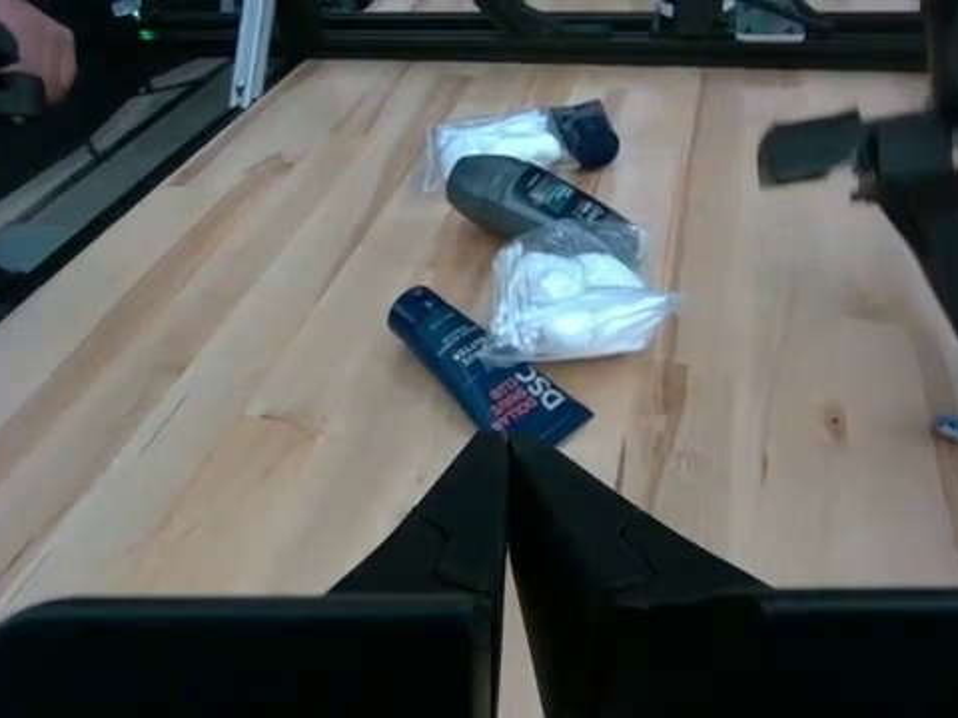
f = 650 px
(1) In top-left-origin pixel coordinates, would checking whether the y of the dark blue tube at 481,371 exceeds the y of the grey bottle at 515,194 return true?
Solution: yes
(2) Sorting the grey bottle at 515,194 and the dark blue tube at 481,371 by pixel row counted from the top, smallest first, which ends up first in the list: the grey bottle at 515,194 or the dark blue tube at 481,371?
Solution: the grey bottle
